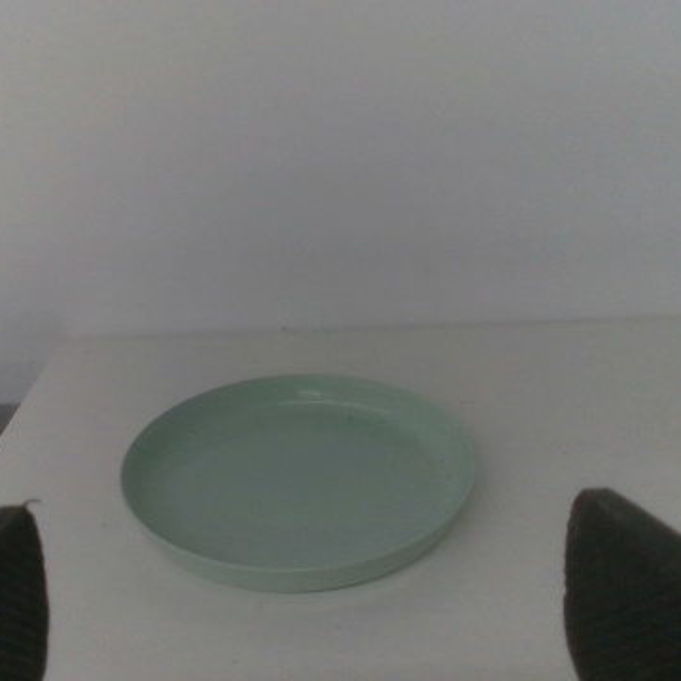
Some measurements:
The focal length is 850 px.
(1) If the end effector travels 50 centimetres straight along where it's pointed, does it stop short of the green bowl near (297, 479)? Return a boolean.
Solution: False
